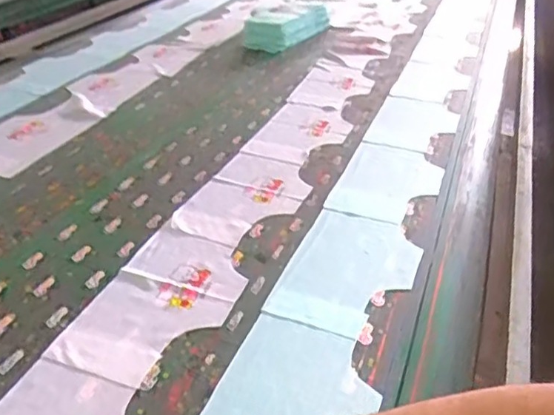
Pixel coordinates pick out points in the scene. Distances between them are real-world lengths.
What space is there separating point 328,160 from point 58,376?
24.51 inches

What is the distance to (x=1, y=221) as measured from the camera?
86.5 centimetres

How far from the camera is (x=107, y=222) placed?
87.7 cm

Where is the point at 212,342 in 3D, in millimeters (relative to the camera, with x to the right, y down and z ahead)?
(-75, 158, 661)

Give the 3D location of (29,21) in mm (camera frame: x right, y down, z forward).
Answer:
(-1026, -772, 2374)

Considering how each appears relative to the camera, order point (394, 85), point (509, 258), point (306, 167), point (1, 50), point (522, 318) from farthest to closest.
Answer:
point (1, 50)
point (394, 85)
point (306, 167)
point (509, 258)
point (522, 318)

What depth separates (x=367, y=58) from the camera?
160.2 centimetres

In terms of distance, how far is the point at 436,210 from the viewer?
3.059ft

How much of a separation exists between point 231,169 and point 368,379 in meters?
0.496

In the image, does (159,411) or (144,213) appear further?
(144,213)

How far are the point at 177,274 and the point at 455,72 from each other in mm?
1040

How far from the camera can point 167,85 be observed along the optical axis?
1.408m

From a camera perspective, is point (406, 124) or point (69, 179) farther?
point (406, 124)

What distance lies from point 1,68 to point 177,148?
0.748 meters

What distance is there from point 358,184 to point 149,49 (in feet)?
2.941

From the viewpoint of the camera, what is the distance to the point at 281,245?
2.739 ft

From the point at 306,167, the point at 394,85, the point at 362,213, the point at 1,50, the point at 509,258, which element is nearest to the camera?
the point at 509,258

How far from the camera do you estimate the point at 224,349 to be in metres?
0.655

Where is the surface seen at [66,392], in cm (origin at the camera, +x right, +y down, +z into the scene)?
(-22.2, 19.5, 59.5)

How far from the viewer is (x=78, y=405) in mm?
583

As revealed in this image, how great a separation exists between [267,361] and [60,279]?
31.0cm

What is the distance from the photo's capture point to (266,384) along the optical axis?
0.611m

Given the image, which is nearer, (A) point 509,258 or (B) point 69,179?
(A) point 509,258
